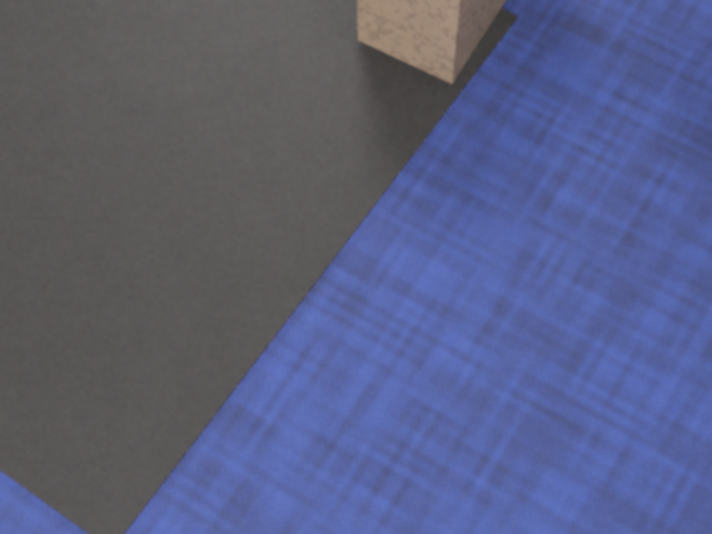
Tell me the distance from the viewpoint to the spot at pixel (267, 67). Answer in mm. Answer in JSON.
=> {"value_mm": 586}
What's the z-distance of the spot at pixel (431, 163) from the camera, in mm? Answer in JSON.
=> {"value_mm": 567}
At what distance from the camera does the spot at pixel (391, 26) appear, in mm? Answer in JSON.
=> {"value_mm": 569}
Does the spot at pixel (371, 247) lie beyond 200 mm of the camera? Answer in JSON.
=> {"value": true}
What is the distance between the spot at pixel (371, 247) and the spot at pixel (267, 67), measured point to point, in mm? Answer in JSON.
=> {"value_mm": 96}
